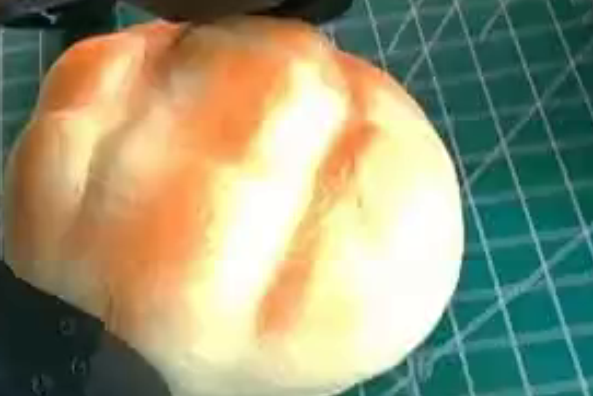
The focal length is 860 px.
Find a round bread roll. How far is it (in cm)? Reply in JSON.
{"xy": [226, 189], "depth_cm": 13.3}
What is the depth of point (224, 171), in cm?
13.5
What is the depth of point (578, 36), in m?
0.19
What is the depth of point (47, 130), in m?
0.15
